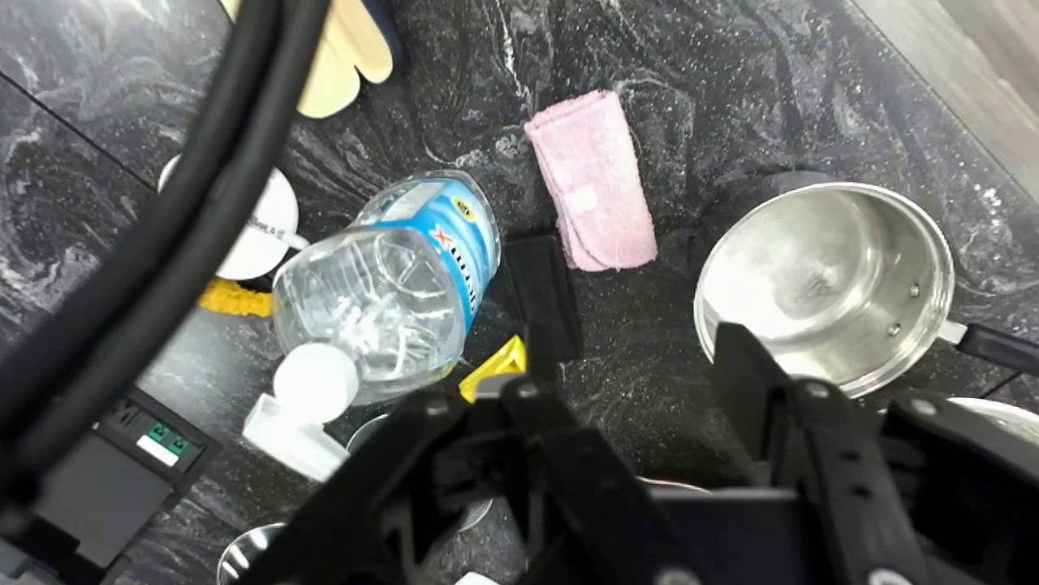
To move the steel saucepan near <828, 273> to the centre of the picture, should it be slid right or left?
(1) left
(2) right
=> 1
Which wording, closer to or farther from, turns 'the bottle near <377, 295> is ___ the lens than the steel saucepan near <828, 273>' into an incorrect statement?
(1) closer to
(2) farther from
=> 2
If the camera may only move in a straight line, which of the bottle near <377, 295> or the steel saucepan near <828, 273> is the shorter trip to bump?
(1) the bottle
(2) the steel saucepan
=> 1
If the photo were rotated 180 degrees, would the bottle near <377, 295> be to the right or left of the steel saucepan near <828, 273>?
(1) left
(2) right
=> 2
